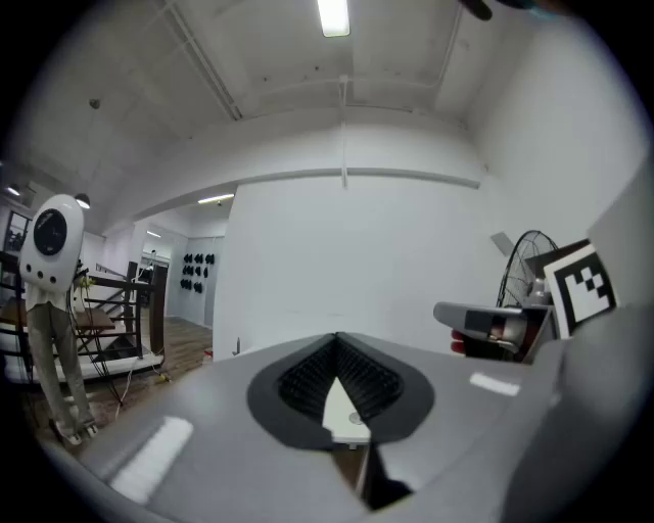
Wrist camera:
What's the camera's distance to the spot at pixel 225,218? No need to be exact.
340 cm.

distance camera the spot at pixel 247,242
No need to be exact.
114 cm.

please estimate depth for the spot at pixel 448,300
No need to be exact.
86 cm.

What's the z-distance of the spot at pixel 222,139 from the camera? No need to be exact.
152 cm.

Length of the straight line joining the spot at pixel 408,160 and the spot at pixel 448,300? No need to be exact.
112 cm.

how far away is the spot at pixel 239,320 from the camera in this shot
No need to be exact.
101 cm.

